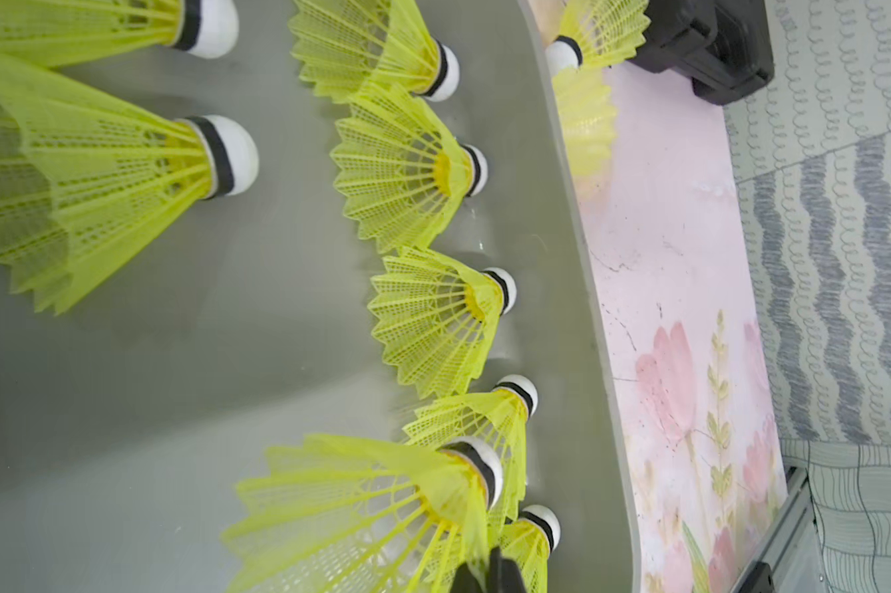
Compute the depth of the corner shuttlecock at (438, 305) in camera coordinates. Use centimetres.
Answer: 23.0 centimetres
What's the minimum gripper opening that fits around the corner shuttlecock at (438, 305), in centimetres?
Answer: 5.9 centimetres
